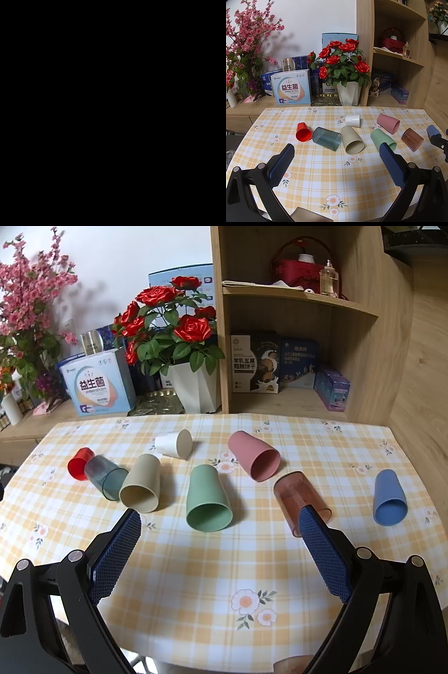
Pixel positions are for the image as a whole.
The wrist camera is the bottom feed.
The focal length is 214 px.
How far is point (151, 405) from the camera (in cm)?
74.9
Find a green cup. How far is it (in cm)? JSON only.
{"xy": [208, 502], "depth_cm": 29.5}
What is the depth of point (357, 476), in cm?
39.9
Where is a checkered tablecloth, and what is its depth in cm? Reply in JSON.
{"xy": [207, 574], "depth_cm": 27.8}
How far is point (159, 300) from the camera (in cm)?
34.8
